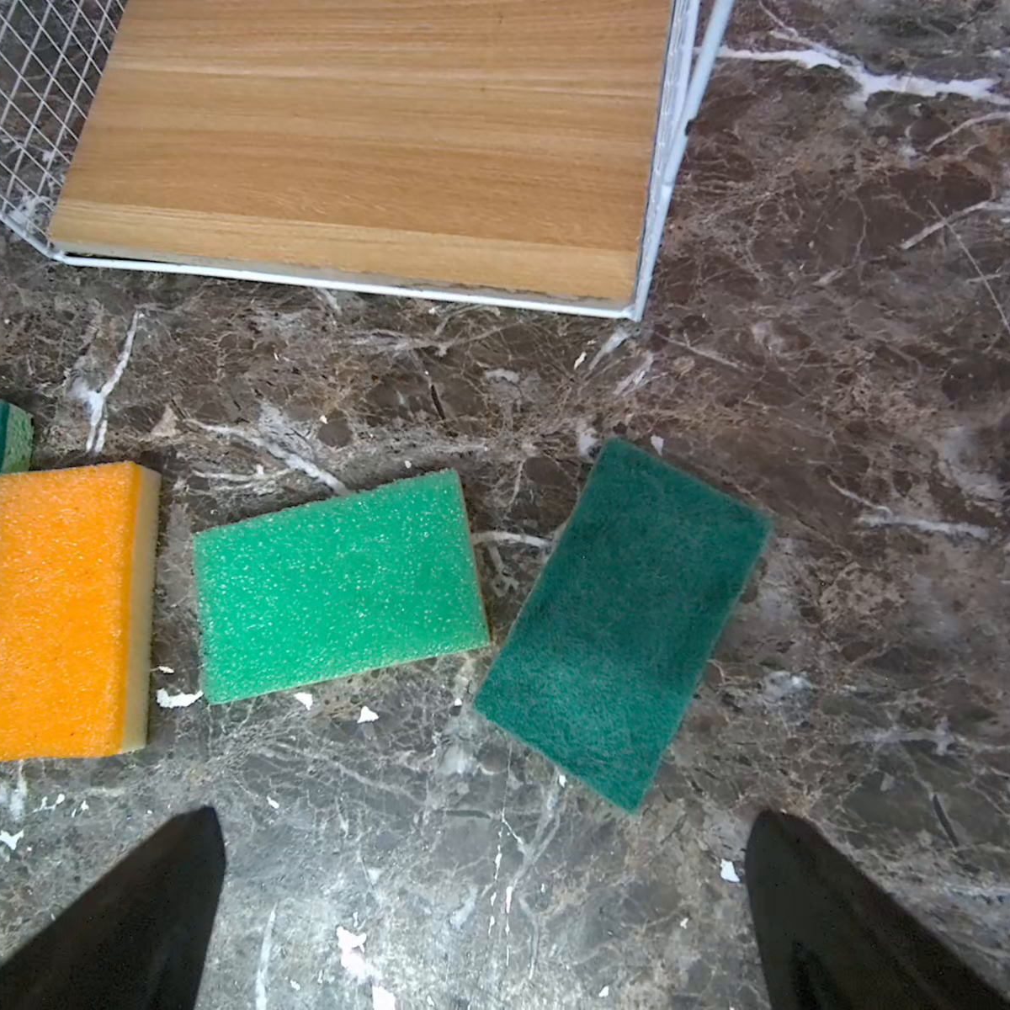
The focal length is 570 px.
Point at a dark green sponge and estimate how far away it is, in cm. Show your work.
Position in the image: (624, 621)
Opposite edges: (553, 761), (697, 479)
Size in the image = sqrt((697 - 553)**2 + (761 - 479)**2) = 317 px
Physical size ~ 11.4 cm
Depth = focal length * physical size / size in the image = 570 * 11.4 / 317 = 20.5 cm
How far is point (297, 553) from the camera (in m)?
0.235
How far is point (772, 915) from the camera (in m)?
0.086
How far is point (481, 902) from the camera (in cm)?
22.0
